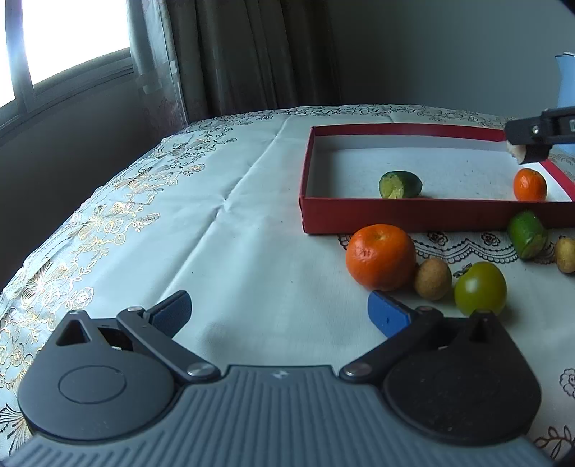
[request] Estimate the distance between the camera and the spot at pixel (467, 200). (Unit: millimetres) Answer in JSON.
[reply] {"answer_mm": 164}
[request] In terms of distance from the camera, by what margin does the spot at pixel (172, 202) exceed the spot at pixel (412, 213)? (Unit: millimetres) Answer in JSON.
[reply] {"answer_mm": 114}
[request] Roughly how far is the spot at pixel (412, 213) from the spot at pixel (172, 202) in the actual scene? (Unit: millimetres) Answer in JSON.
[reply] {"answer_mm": 252}
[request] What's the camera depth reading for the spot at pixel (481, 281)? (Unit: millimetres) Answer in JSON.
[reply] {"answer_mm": 115}
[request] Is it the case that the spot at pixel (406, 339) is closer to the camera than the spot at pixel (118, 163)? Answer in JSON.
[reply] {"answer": true}
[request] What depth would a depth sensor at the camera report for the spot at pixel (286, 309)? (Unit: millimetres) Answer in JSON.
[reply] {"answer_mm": 159}
